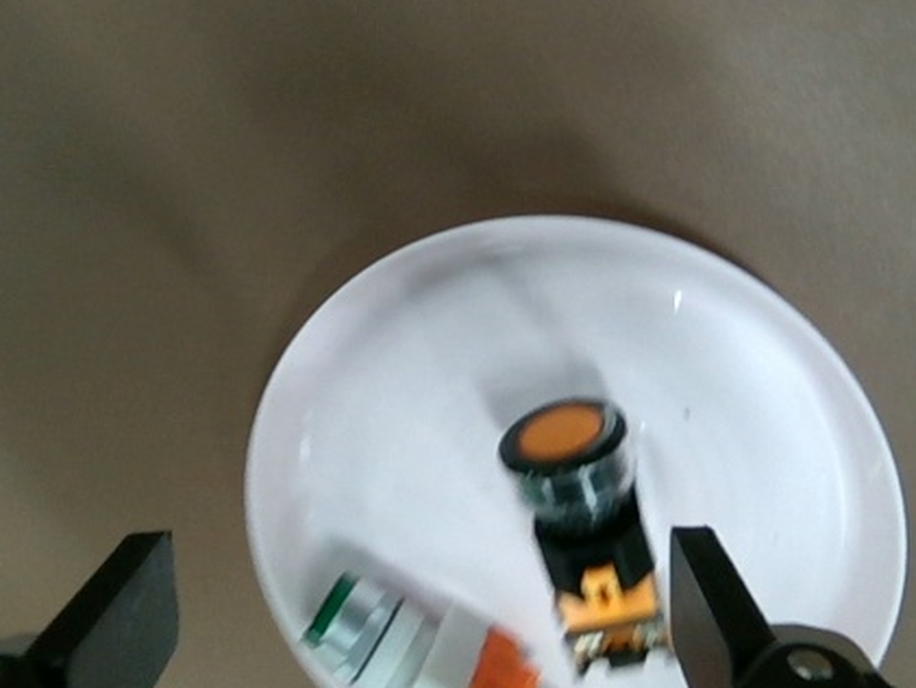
The depth of the plate is 22.4 cm.
To fit around the switch, the fingers should spread 2.7 cm.
At its longest, the switch measures roughly 6.9 cm.
